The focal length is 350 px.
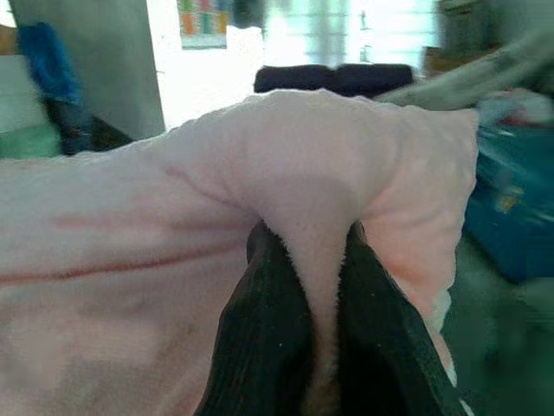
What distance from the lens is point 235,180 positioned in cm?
9.4

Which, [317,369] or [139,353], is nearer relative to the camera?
[317,369]

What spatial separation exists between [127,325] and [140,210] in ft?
0.114

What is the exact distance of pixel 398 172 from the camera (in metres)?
0.104

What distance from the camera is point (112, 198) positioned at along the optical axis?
11.7cm

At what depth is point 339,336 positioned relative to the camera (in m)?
0.061

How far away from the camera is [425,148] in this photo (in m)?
0.116

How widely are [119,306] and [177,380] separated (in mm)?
29

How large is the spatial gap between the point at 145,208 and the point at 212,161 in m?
0.029

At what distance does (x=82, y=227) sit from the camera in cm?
11.5

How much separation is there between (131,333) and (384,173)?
0.082m

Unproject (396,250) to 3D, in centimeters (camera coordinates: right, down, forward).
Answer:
(3.8, 1.5, 11.3)

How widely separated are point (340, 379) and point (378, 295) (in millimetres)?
16

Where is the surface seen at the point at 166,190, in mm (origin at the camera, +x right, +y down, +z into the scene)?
(-35, -4, 111)

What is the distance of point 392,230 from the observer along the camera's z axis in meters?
0.111

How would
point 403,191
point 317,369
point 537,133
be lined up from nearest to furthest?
1. point 317,369
2. point 403,191
3. point 537,133

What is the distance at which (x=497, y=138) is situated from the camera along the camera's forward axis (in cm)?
97.5

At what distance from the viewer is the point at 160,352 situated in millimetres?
92

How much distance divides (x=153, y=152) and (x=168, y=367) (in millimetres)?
69

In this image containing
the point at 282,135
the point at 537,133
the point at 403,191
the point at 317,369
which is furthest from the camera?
the point at 537,133

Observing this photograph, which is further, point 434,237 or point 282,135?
point 434,237

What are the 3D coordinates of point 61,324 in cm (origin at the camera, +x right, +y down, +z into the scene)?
(-6.2, 3.4, 10.0)

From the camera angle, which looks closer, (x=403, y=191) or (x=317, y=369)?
(x=317, y=369)
